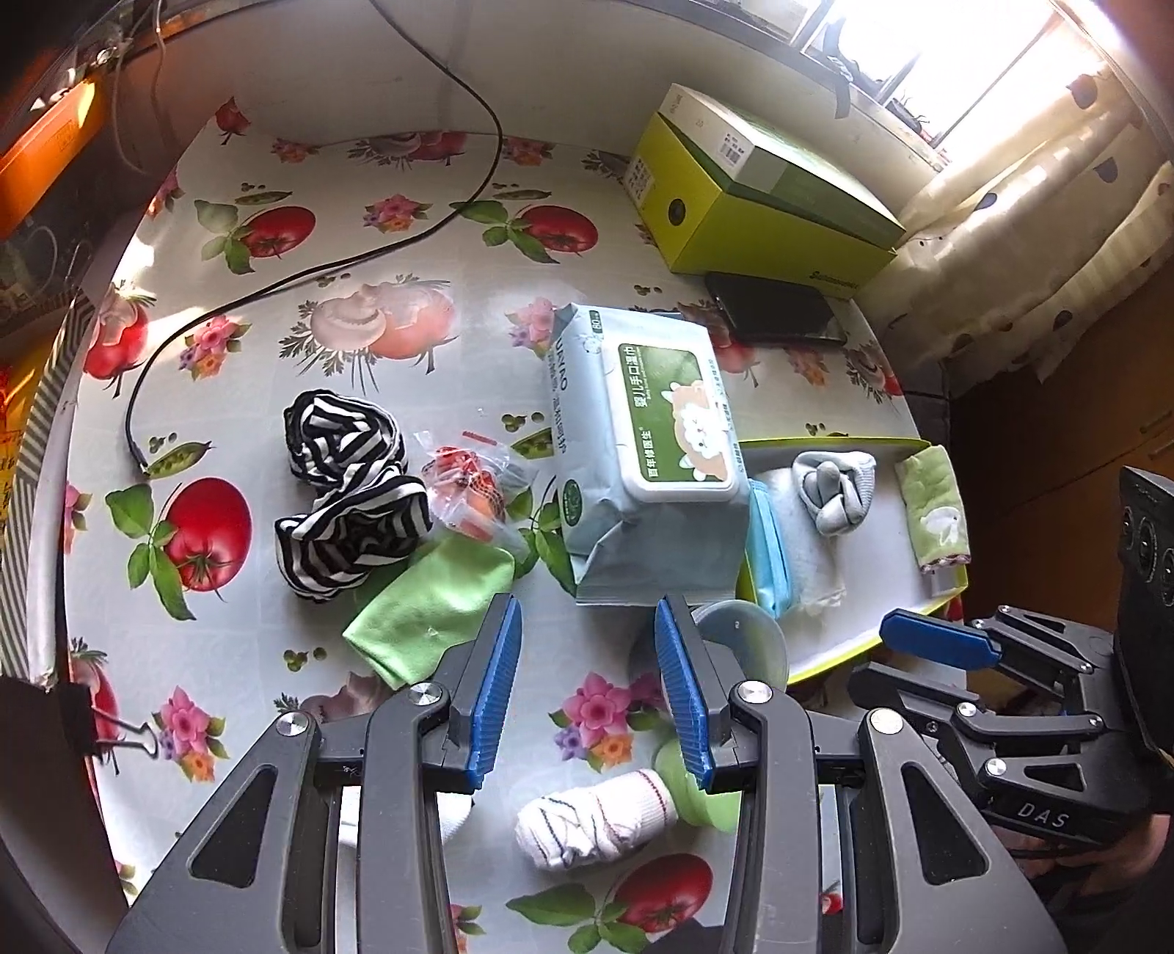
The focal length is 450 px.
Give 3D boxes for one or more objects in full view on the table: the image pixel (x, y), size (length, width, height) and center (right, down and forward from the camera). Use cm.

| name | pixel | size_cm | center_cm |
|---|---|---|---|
| white sock | [558, 831] | [7.7, 4.1, 4.5] | [0.1, 17.2, 18.3] |
| black white striped scrunchie | [367, 514] | [10.9, 8.1, 5.3] | [-12.7, 0.1, 20.2] |

